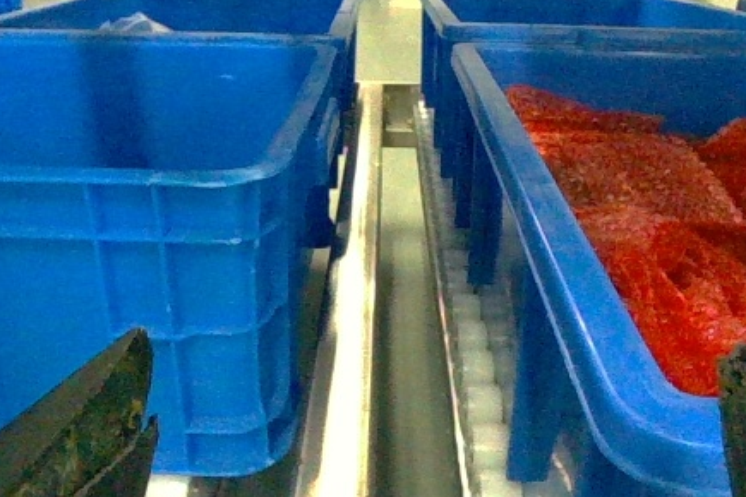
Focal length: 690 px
the box at (67, 233) distance (gripper tips)	239 millimetres
